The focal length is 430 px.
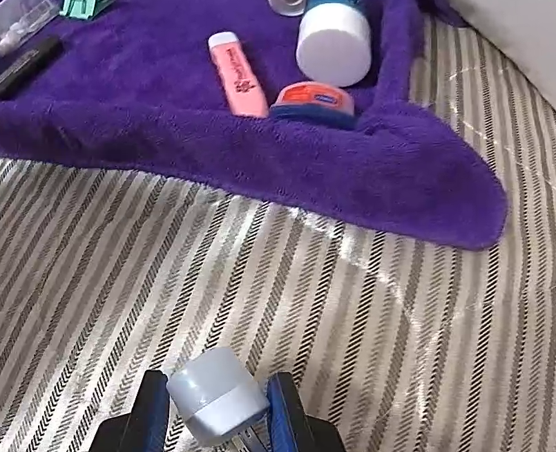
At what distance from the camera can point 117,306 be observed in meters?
0.15

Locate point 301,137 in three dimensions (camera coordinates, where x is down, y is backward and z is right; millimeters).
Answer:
(-30, -141, 8)

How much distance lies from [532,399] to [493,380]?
0.02 m

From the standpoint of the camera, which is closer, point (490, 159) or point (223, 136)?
point (223, 136)

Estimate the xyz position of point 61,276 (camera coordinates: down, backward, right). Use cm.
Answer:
(1.9, -15.8, -8.9)

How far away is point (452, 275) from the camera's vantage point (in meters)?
0.15

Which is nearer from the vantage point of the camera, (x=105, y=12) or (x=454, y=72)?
(x=454, y=72)

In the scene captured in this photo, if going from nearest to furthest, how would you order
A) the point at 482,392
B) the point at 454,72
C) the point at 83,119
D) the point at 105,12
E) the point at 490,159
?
1. the point at 482,392
2. the point at 83,119
3. the point at 490,159
4. the point at 454,72
5. the point at 105,12

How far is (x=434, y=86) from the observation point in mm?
214

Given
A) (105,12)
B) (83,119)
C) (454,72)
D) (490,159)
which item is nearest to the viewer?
(83,119)

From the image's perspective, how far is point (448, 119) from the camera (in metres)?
0.20

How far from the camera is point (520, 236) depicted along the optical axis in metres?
0.16

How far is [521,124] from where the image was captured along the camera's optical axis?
19.9 centimetres

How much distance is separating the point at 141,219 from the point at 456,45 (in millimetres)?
216

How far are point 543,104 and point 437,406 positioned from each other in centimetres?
18.8

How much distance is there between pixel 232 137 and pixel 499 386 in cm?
13.0

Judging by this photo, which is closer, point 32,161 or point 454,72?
point 32,161

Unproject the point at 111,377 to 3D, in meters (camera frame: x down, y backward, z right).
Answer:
(0.053, -0.134, -0.058)

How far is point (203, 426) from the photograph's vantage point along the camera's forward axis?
9.8 cm

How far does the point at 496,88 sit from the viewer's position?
0.702 feet

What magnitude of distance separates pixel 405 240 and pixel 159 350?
3.94 inches

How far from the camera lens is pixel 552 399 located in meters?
0.12

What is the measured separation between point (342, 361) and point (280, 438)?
0.05 m
